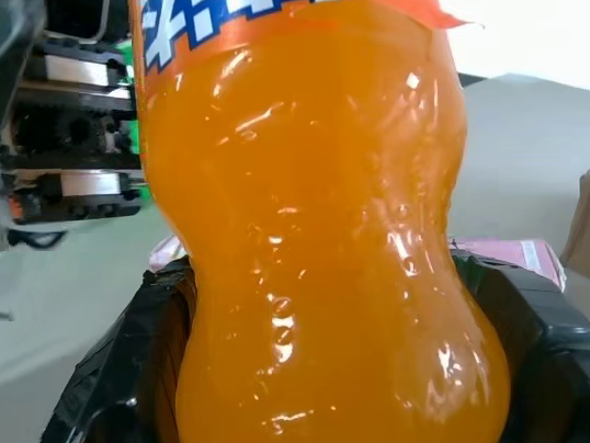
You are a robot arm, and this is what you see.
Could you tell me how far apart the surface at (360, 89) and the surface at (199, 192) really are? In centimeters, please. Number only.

2.8

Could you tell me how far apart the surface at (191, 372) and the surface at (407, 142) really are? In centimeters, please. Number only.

4.7

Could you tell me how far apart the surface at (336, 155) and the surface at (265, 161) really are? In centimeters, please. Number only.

1.0

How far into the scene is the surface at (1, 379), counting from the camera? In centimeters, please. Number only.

30.3

